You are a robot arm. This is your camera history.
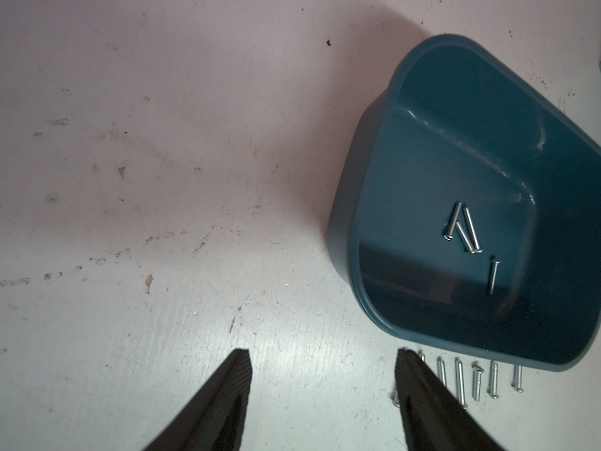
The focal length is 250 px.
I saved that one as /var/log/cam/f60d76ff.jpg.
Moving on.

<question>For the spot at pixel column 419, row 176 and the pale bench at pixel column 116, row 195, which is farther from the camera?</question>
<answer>spot at pixel column 419, row 176</answer>
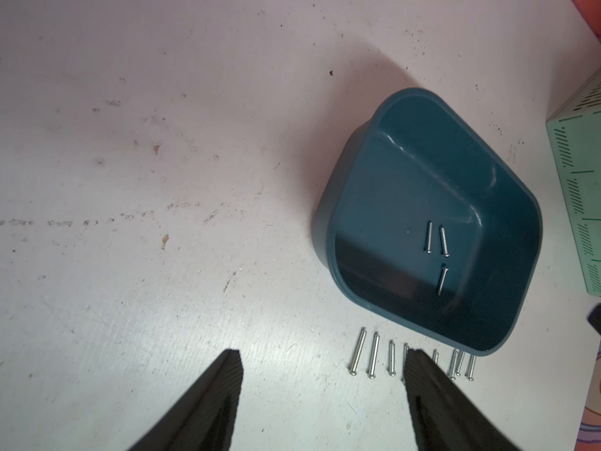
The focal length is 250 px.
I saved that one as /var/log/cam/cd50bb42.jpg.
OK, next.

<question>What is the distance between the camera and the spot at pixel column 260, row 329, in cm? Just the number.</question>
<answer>22.7</answer>
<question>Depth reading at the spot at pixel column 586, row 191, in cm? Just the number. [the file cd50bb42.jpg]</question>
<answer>34.2</answer>
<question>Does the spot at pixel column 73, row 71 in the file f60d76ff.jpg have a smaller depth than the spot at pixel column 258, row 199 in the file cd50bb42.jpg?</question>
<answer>Yes</answer>
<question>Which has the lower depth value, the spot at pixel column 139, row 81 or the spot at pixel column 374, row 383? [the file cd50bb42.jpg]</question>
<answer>spot at pixel column 139, row 81</answer>
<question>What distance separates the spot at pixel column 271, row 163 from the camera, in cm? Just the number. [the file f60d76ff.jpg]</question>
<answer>17.5</answer>
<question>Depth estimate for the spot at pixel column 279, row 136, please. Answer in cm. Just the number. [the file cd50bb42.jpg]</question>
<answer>21.7</answer>
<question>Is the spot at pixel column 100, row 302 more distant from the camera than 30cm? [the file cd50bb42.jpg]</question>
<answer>No</answer>
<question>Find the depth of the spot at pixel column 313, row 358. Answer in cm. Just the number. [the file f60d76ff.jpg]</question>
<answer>19.3</answer>
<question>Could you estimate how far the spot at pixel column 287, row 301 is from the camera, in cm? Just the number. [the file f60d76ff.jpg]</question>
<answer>18.4</answer>
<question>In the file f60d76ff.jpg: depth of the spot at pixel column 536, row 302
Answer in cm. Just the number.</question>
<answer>22.9</answer>
